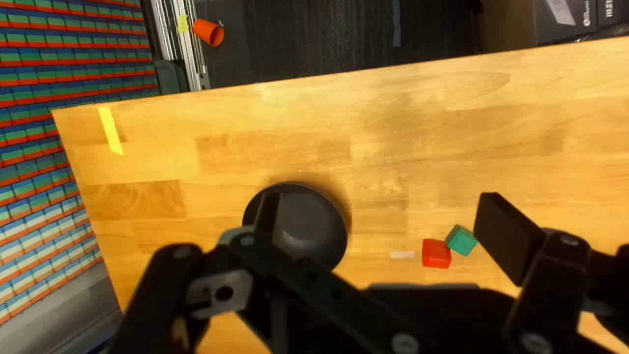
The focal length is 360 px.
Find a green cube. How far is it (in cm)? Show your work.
Location: (462, 241)
Opposite edges: (455, 250), (468, 230)
Apparent size = √((468 − 455)² + (250 − 230)²) = 24 px
Physical size ≈ 3.8 cm
Depth = focal length × physical size ÷ apparent size = 360 × 3.8 ÷ 24 = 57.0 cm
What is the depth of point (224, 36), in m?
1.481
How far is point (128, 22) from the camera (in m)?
1.208
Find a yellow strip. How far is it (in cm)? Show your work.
Location: (103, 109)
Opposite edges: (103, 107), (118, 153)
Apparent size = √((118 − 103)² + (153 − 107)²) = 48 px
Physical size ≈ 8.8 cm
Depth = focal length × physical size ÷ apparent size = 360 × 8.8 ÷ 48 = 66.0 cm
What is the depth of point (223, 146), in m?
0.633
